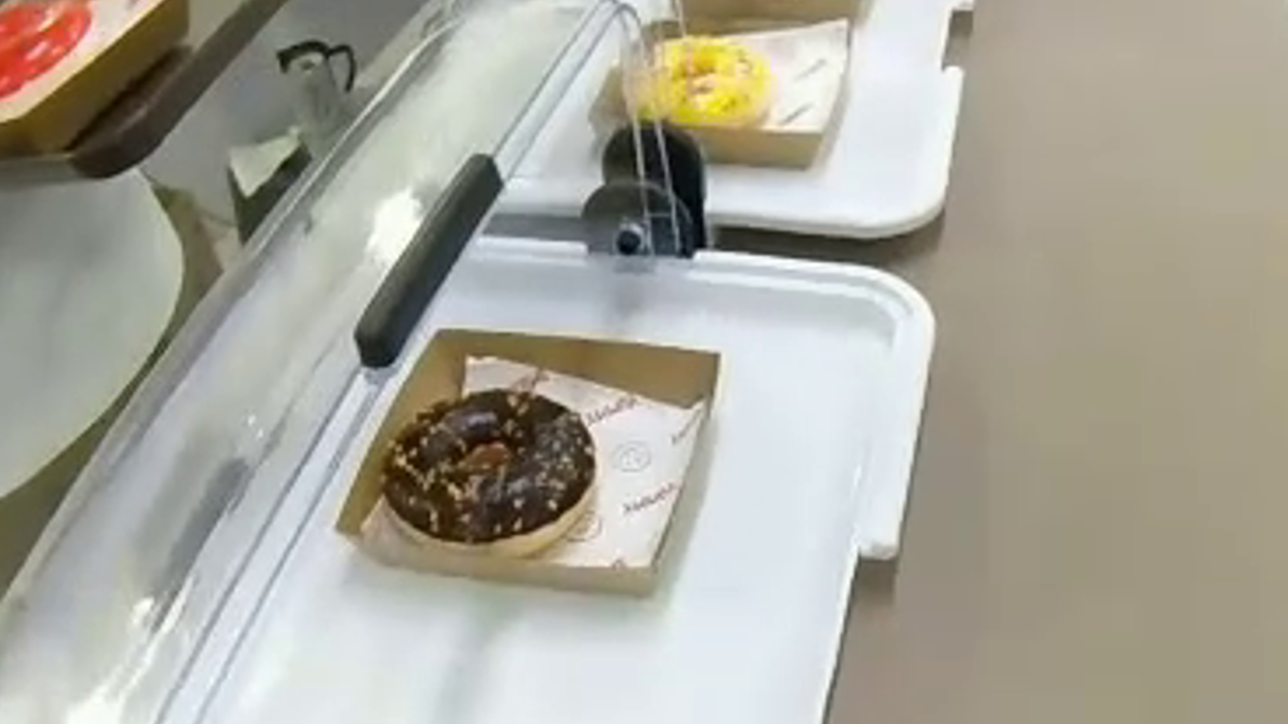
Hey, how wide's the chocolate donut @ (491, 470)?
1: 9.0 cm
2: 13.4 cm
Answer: 1: 9.0 cm
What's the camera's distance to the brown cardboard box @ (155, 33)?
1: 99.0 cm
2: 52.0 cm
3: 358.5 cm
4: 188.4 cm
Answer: 2: 52.0 cm
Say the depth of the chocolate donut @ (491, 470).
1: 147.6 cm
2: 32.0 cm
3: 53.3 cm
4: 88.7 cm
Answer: 3: 53.3 cm
